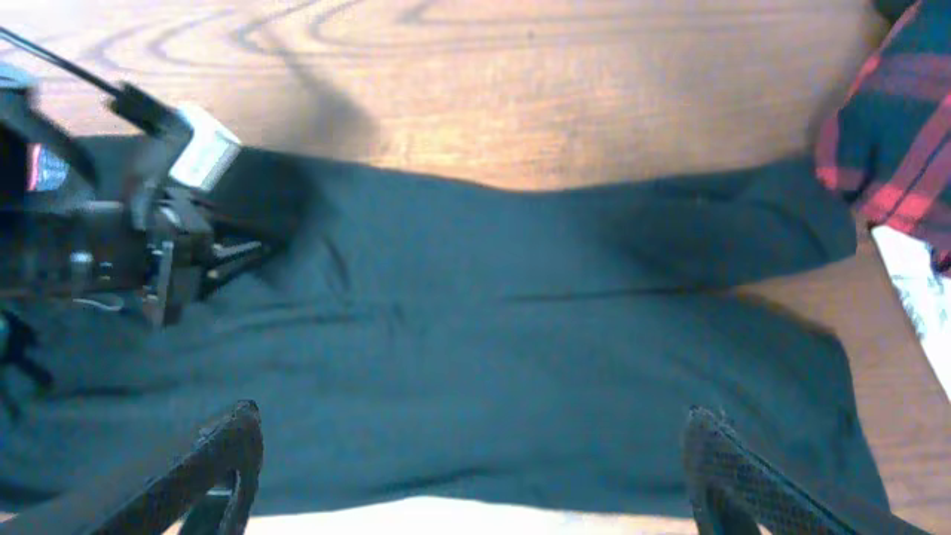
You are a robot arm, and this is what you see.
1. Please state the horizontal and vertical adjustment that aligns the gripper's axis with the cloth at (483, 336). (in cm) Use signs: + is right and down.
0.8, 12.0
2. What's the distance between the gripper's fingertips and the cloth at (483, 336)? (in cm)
25.4
